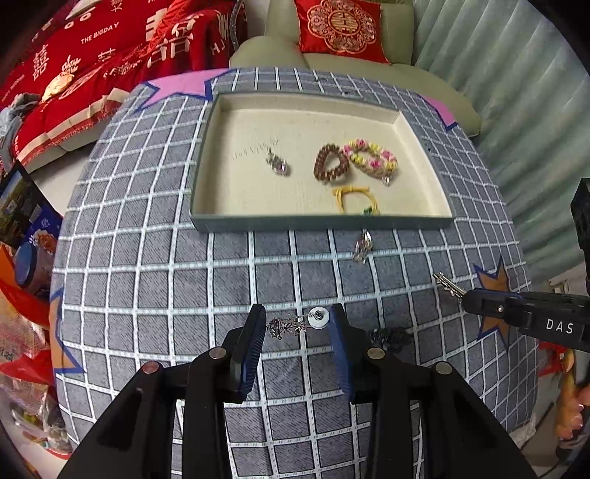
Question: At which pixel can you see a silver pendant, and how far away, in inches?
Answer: (x=277, y=164), 9.6 inches

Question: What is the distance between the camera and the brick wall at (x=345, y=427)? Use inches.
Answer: not in this picture

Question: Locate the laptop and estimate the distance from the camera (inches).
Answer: not visible

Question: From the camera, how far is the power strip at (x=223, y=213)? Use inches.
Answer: not in the image

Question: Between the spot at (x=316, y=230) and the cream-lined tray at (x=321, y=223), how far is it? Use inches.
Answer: roughly 0.7 inches

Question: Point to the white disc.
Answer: (x=319, y=317)

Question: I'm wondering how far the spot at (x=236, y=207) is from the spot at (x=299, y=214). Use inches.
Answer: roughly 2.8 inches

